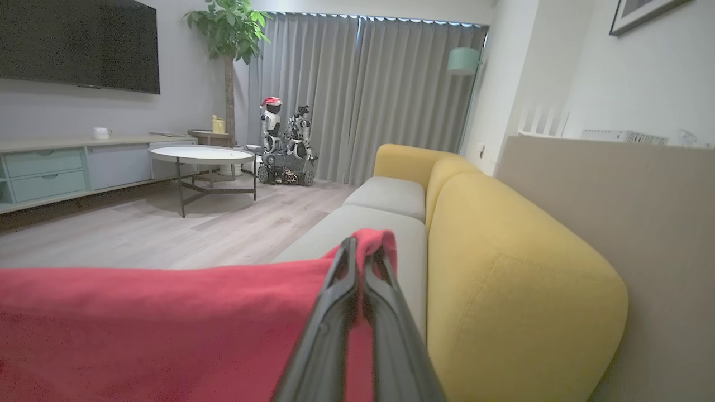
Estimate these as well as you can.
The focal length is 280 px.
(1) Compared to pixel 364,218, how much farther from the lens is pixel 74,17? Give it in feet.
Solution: 0.8
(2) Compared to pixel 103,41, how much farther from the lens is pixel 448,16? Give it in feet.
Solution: 3.7
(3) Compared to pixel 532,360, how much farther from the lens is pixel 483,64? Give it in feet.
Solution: 7.9
